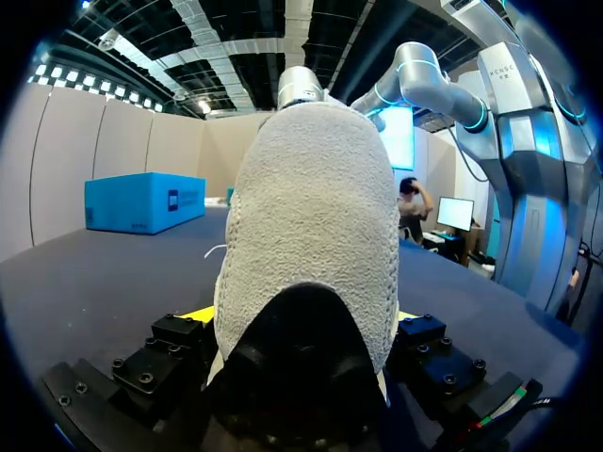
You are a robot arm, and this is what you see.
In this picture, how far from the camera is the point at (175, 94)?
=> ~3.82 m
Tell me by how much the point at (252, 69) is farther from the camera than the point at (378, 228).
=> ~3.54 m
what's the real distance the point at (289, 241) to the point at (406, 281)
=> ~0.24 m
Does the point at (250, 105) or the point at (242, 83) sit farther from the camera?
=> the point at (250, 105)
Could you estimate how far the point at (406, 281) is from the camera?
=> ~0.24 m
